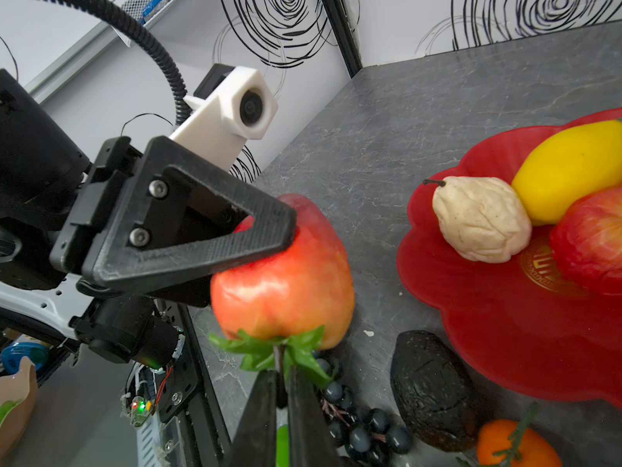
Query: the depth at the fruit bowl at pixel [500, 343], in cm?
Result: That's 21.6 centimeters.
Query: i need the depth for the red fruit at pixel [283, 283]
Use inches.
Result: I'd estimate 3.8 inches.
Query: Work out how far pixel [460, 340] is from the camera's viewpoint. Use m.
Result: About 0.209 meters.
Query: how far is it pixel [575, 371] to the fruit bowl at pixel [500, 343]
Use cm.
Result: That's roughly 3.8 centimeters.
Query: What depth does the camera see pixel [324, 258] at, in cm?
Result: 10.3 centimeters from the camera.
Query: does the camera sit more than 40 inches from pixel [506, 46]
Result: No
